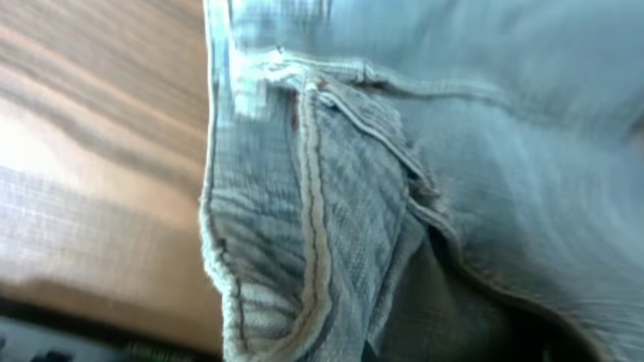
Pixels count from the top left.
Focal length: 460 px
### Say how much deeper the spot at (143, 267) sits than the spot at (44, 7). (in cm) Answer in a sentence.
The spot at (143, 267) is farther from the camera than the spot at (44, 7) by 5.8 cm.

### What's the depth to the spot at (48, 304), in cm? Answer in a sentence.
The depth of the spot at (48, 304) is 30.1 cm.

### I'm checking: the spot at (44, 200) further than 64 cm from the camera?
nope

### distance from the spot at (48, 304) to the spot at (46, 224), in cm? Answer in a sentence.
The segment joining the spot at (48, 304) and the spot at (46, 224) has a length of 6.0 cm.

### How much distance lies between the spot at (44, 200) and the spot at (143, 267), point to point, in cm? Answer in a sentence.
A straight line from the spot at (44, 200) to the spot at (143, 267) would be 7.1 cm long.

### I'm trying to figure out if the spot at (89, 21) or the spot at (197, 218) is closer to the camera. Which? Answer in a sentence.
Comparing the spot at (89, 21) with the spot at (197, 218), the nearer to the camera is the spot at (89, 21).

